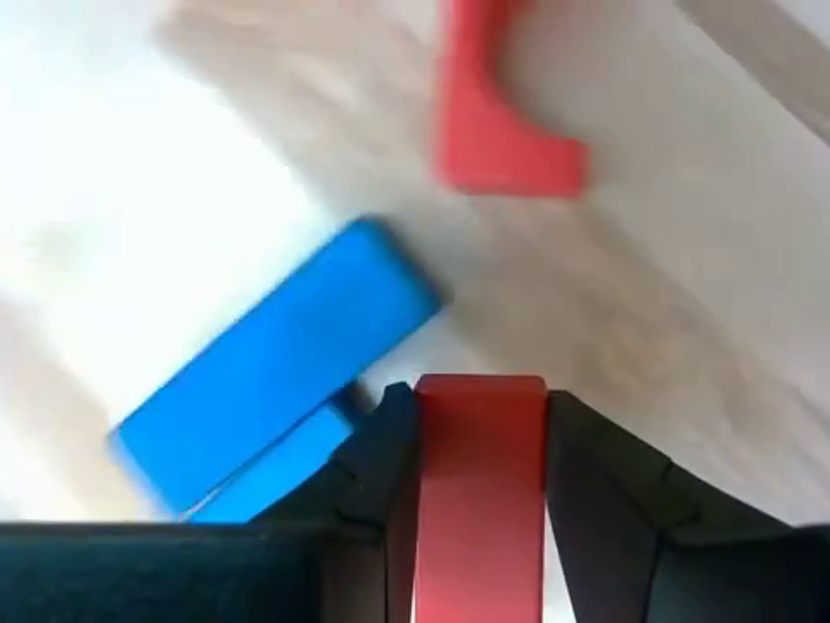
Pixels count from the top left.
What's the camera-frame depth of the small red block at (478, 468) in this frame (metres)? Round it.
0.10 metres
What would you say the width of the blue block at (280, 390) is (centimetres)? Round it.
3 centimetres
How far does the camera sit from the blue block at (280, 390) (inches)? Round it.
5 inches
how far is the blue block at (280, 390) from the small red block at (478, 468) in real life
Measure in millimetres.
61 millimetres
